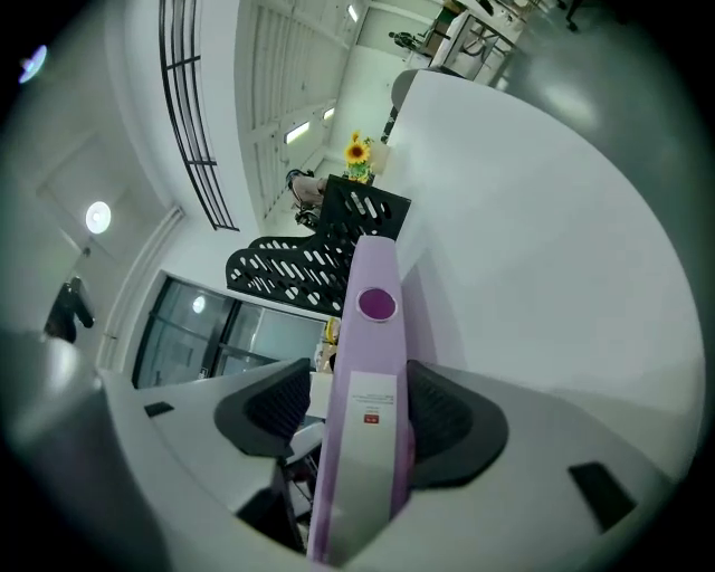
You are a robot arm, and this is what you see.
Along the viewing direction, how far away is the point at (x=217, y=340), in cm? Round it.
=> 237 centimeters
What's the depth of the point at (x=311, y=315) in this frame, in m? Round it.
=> 2.96 meters
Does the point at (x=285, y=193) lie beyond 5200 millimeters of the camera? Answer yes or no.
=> no
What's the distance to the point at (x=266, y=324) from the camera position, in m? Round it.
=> 2.83 meters
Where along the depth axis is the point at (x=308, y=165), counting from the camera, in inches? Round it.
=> 183 inches
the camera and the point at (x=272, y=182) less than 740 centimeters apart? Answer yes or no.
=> yes
